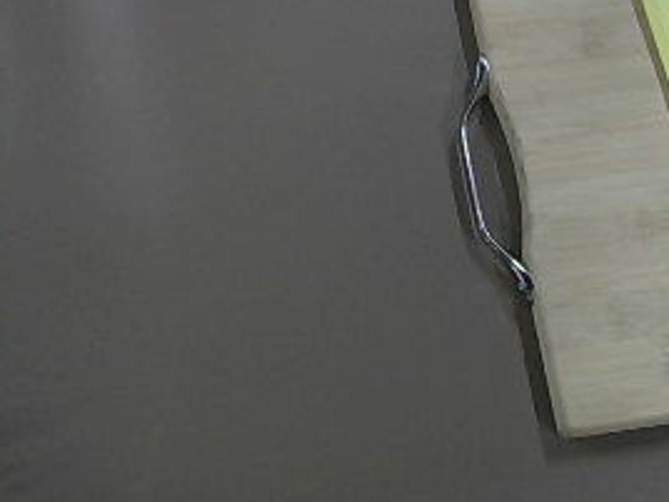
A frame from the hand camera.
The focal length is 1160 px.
Query: Could you estimate how far pixel (390, 81) is from the camera (centimeters)?
Result: 54.1
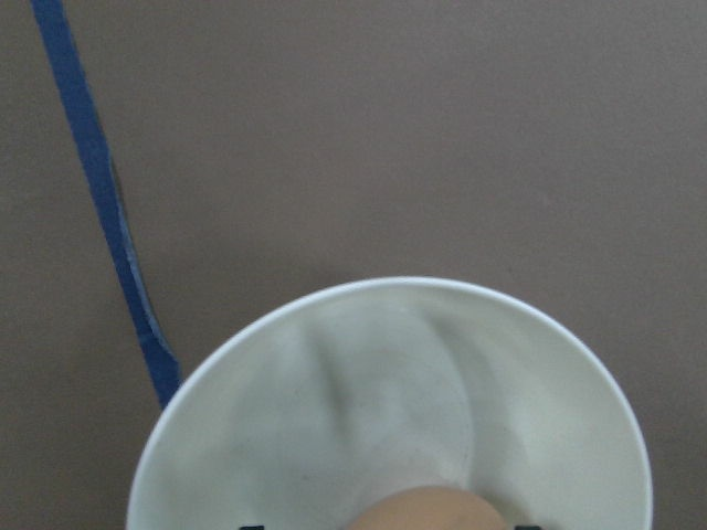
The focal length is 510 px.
Query: Could you estimate how far pixel (328, 97) is from the camera (centimeters)?
Result: 17.7
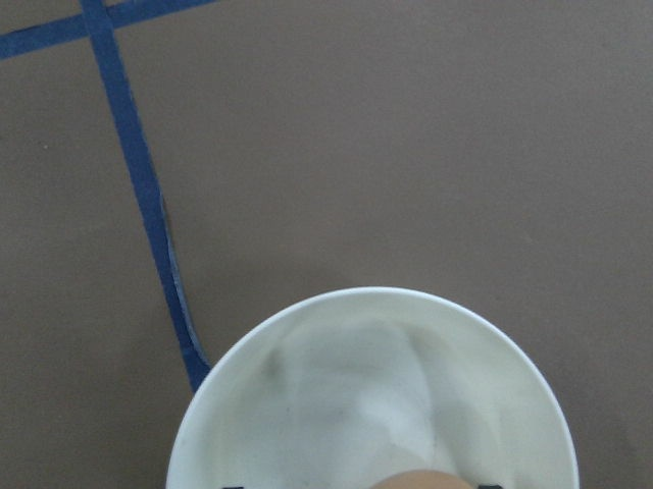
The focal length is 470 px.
Query: Could you estimate how far pixel (431, 315) is from the camera (centimeters)?
Result: 17.4
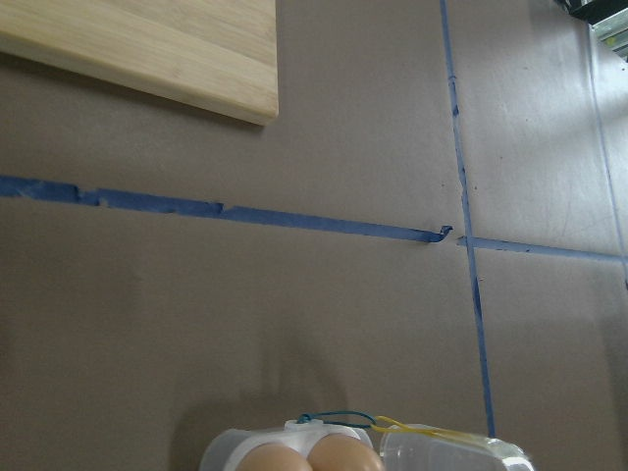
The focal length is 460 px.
Query: Could you estimate how far pixel (210, 123) is from the camera (centimeters)?
Result: 29.2
